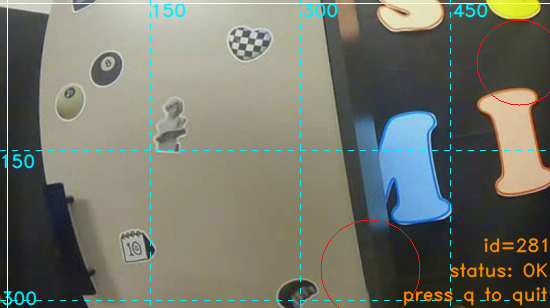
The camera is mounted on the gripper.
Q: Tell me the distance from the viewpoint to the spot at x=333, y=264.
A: 13.2 in
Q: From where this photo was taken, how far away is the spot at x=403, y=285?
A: 29.1 in
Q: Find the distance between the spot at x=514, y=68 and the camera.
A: 27.3 in
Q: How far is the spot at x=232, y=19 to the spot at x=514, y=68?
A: 29.3 in
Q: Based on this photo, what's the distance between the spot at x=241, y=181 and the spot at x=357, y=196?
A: 4.6 in
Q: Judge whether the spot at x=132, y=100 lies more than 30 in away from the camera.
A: No
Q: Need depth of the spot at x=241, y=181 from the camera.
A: 13.4 in
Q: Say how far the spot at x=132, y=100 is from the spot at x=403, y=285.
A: 29.3 in
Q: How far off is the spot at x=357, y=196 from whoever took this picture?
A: 13.1 in
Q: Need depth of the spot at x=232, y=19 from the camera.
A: 13.6 in
